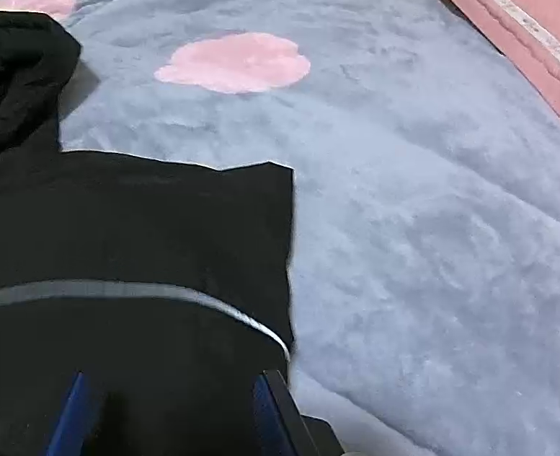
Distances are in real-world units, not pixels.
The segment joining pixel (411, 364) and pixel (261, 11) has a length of 47.6 cm.
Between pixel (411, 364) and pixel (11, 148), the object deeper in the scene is pixel (11, 148).
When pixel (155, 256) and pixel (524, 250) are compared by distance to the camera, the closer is pixel (155, 256).
